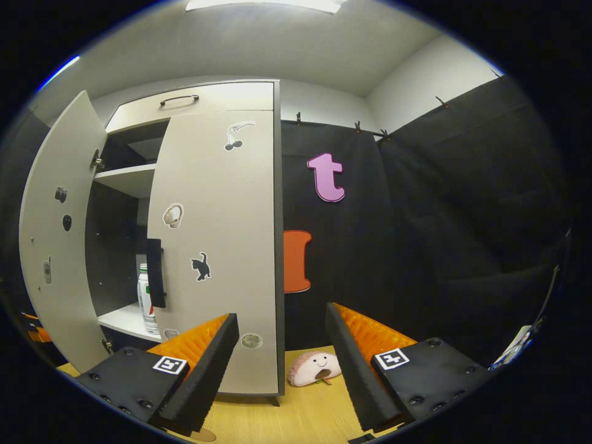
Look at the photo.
[INFO] distance from camera to pixel column 308, row 160: 96.9cm
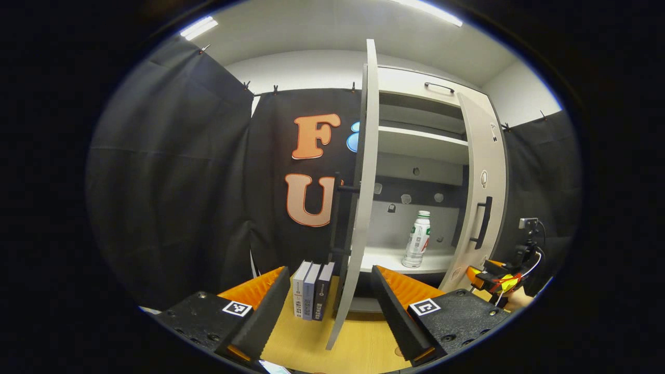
[INFO] distance from camera to pixel column 232, row 154: 76.4cm
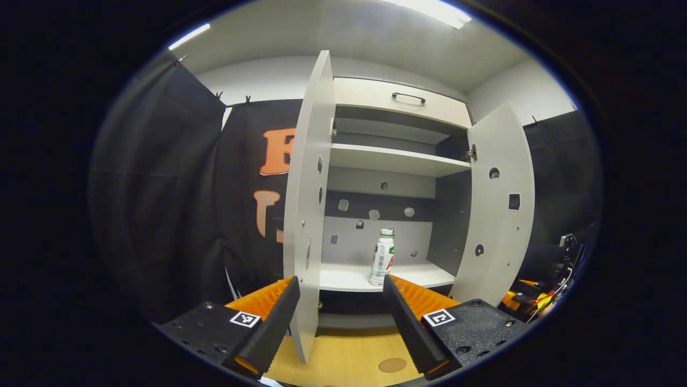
[INFO] distance from camera to pixel column 367, row 176: 71.7cm
